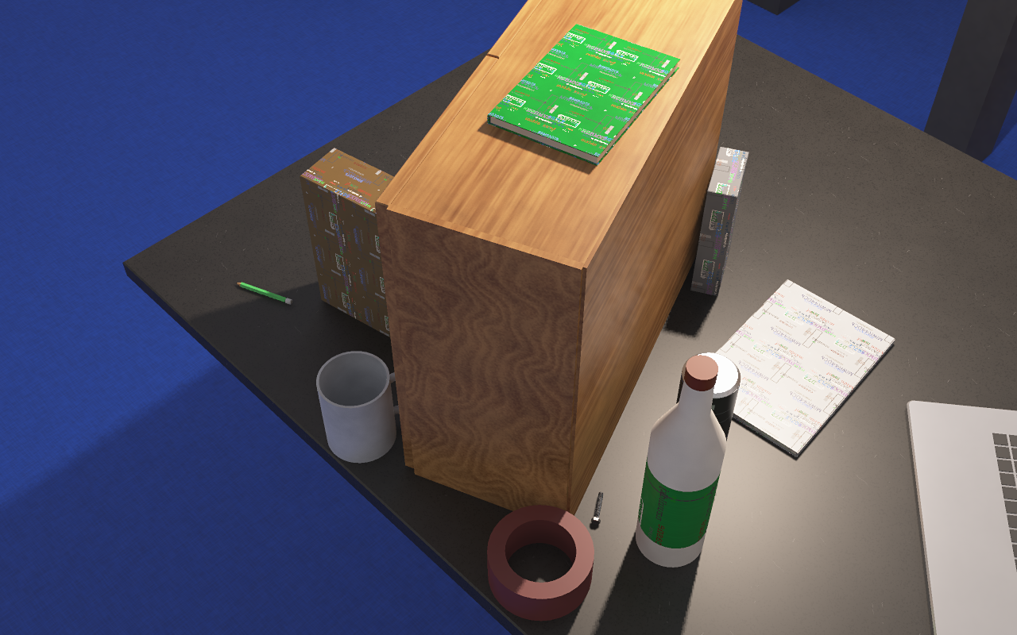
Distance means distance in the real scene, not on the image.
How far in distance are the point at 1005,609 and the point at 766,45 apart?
252.0 centimetres

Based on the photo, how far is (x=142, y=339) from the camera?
2.73 m

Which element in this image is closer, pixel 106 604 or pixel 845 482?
pixel 845 482

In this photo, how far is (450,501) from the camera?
1.35 m

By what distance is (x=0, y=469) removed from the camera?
248.4 cm

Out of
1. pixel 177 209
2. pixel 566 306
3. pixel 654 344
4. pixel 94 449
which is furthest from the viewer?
pixel 177 209

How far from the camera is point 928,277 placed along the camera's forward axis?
1.58 m

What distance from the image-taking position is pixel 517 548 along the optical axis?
4.270 ft

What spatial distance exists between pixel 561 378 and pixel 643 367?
36.8 centimetres

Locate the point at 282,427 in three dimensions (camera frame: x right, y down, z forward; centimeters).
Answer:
(-49.2, 24.0, 255.6)

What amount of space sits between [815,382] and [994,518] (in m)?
0.26

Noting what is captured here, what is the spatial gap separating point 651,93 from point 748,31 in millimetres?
2538

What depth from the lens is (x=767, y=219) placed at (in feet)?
5.44

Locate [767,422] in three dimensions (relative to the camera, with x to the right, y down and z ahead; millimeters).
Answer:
(311, 126, 1409)

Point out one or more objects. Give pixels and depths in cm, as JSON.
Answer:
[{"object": "box", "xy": [719, 220], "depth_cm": 146.0}]

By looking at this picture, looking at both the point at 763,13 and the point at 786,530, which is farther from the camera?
the point at 763,13

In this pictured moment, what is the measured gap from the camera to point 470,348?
1.15 metres

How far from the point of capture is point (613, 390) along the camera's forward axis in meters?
1.32
